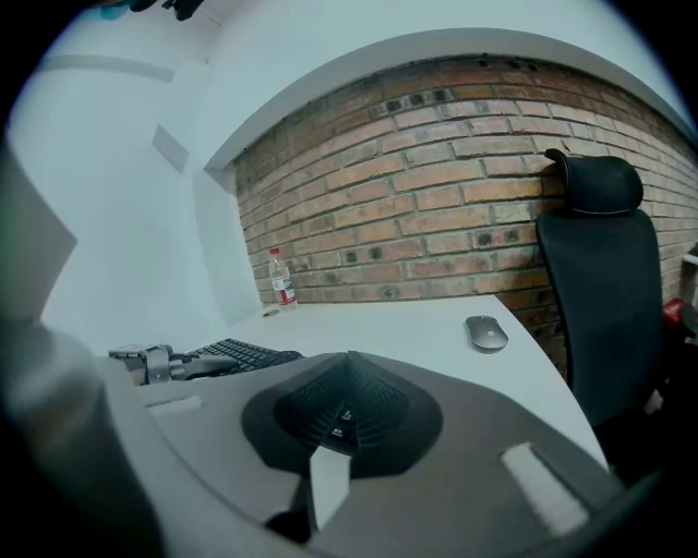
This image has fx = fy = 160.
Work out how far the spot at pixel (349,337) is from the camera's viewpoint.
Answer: 36.2 cm
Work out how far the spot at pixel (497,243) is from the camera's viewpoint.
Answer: 34.4 cm
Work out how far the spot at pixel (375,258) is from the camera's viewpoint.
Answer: 48.3 cm
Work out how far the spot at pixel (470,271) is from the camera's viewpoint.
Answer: 38.9 cm
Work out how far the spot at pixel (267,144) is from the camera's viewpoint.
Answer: 53.0 cm
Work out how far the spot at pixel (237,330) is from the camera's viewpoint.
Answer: 49.7 cm
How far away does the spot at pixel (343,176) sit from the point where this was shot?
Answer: 46.0 cm
